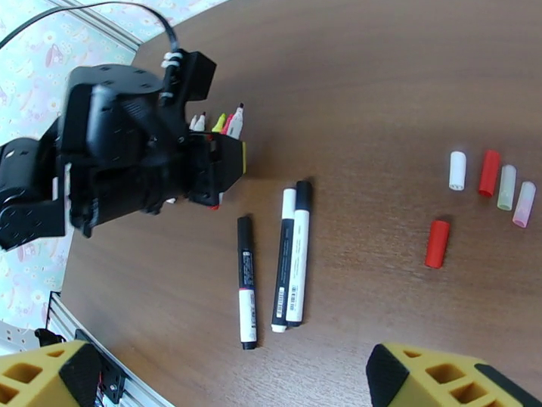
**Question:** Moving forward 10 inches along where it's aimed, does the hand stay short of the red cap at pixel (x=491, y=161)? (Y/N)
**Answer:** N

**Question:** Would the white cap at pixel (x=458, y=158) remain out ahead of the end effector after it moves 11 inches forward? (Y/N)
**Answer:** N

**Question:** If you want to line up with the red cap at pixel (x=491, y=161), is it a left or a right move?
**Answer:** right

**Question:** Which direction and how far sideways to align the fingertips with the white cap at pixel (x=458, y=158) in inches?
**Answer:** right: 7.3

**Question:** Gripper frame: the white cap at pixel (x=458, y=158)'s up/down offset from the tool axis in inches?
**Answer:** up: 0.5

